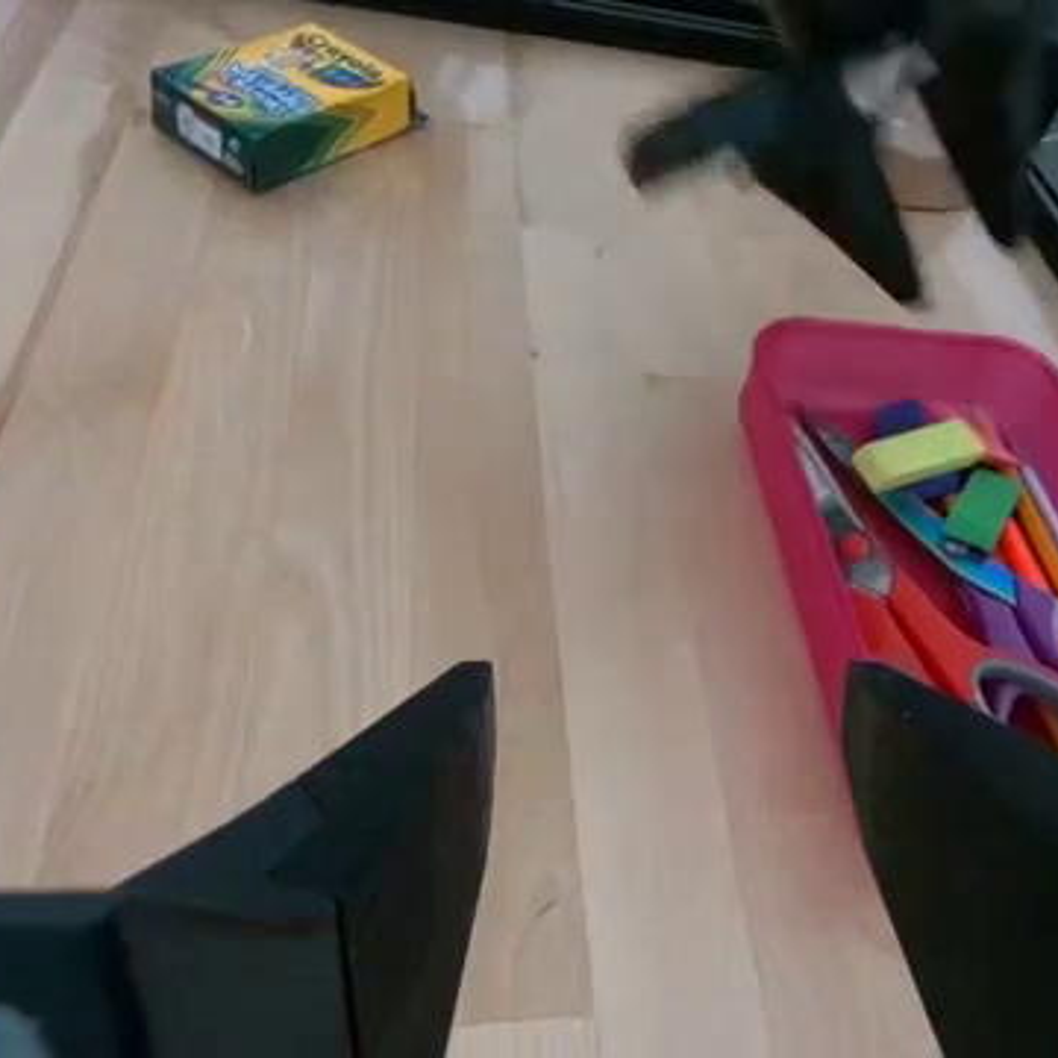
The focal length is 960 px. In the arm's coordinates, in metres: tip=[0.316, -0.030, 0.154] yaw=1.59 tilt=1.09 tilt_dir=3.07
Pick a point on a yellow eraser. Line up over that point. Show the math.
Yellow eraser: pixel (900, 459)
Spot straight below the gripper: (498, 1052)
Gap right in the image ~ 0.144 m
Gap up in the image ~ 0.208 m
Image right, in the arm's axes = (cos(yaw), sin(yaw)) = (cos(1.59), sin(1.59)) = (-0.019, 1.000)
Image up, in the arm's axes = (-sin(yaw), cos(yaw)) = (-1.000, -0.019)
Move = gap right * image right + gap up * image up = 0.144 * (-0.019, 1.000) + 0.208 * (-1.000, -0.019) = (-0.211, 0.140) m
New position = tip + move = (0.316, -0.030) + (-0.211, 0.140) = (0.105, 0.110) m
Distance to move = sqrt((-0.211)**2 + 0.140**2) = 0.253 m
Lined up already (within 0.02 m)? 0.253 >= 0.02, so no
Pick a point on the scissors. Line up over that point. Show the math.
Scissors: pixel (1030, 621)
Spot straight below the gripper: (498, 1052)
Gap right in the image ~ 0.178 m
Gap up in the image ~ 0.138 m
Image right, in the arm's axes = (cos(yaw), sin(yaw)) = (cos(1.59), sin(1.59)) = (-0.019, 1.000)
Image up, in the arm's axes = (-sin(yaw), cos(yaw)) = (-1.000, -0.019)
Move = gap right * image right + gap up * image up = 0.178 * (-0.019, 1.000) + 0.138 * (-1.000, -0.019) = (-0.141, 0.175) m
New position = tip + move = (0.316, -0.030) + (-0.141, 0.175) = (0.175, 0.145) m
Distance to move = sqrt((-0.141)**2 + 0.175**2) = 0.225 m
Lined up already (within 0.02 m)? 0.225 >= 0.02, so no
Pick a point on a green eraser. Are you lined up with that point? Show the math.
Green eraser: pixel (985, 504)
Spot straight below the gripper: (498, 1052)
Gap right in the image ~ 0.175 m
Gap up in the image ~ 0.191 m
Image right, in the arm's axes = (cos(yaw), sin(yaw)) = (cos(1.59), sin(1.59)) = (-0.019, 1.000)
Image up, in the arm's axes = (-sin(yaw), cos(yaw)) = (-1.000, -0.019)
Move = gap right * image right + gap up * image up = 0.175 * (-0.019, 1.000) + 0.191 * (-1.000, -0.019) = (-0.194, 0.171) m
New position = tip + move = (0.316, -0.030) + (-0.194, 0.171) = (0.122, 0.141) m
Distance to move = sqrt((-0.194)**2 + 0.171**2) = 0.259 m
Lined up (within 0.02 m)? 0.259 >= 0.02, so no
